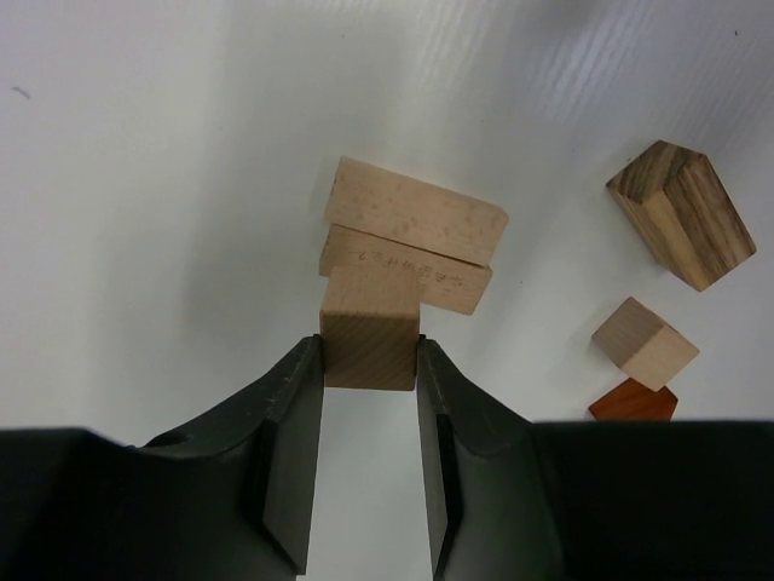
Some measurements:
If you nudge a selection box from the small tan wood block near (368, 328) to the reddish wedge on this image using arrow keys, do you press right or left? right
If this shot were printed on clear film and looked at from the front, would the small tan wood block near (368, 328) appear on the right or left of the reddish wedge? left
